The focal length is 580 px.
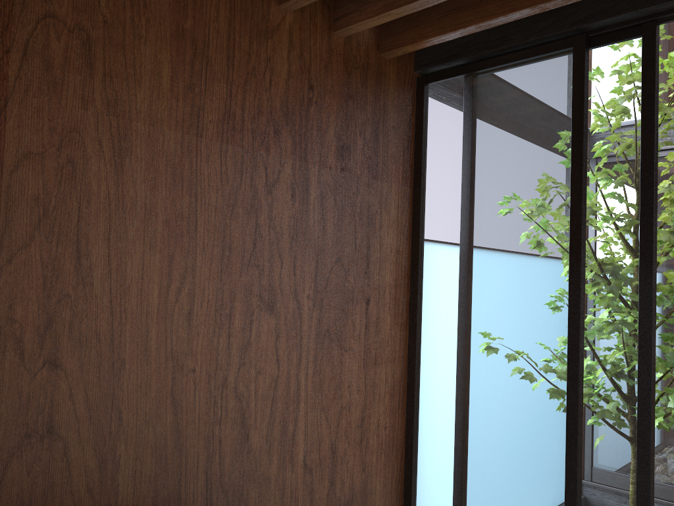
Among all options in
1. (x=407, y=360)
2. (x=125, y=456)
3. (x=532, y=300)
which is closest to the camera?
(x=125, y=456)

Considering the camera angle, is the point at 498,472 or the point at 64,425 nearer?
the point at 64,425

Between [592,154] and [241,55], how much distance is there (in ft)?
4.34

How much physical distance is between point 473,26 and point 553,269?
37.9 inches

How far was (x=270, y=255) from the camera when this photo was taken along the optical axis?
205 centimetres

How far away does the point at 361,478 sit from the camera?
239 centimetres

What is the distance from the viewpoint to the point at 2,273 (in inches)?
56.2

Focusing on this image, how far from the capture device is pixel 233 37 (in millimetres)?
1936

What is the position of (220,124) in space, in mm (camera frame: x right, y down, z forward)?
(-409, -427, 1897)

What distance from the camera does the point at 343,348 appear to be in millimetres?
2315

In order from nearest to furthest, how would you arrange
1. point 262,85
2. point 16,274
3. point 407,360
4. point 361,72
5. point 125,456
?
point 16,274 < point 125,456 < point 262,85 < point 361,72 < point 407,360

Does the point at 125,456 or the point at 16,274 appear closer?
the point at 16,274

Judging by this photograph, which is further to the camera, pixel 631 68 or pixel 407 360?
pixel 407 360

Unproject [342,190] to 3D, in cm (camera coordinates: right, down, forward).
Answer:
(-2, -26, 232)

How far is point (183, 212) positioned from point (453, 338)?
1.27m

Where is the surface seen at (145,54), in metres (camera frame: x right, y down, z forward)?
(-0.59, -0.59, 1.71)

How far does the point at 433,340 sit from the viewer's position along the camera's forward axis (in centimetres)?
255

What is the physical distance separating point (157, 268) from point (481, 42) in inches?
63.8

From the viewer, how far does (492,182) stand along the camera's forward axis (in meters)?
2.40

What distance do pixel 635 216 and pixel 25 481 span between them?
2.05 m

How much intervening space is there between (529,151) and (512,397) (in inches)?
38.1

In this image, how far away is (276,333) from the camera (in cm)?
207

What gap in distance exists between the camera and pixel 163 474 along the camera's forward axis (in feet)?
5.72
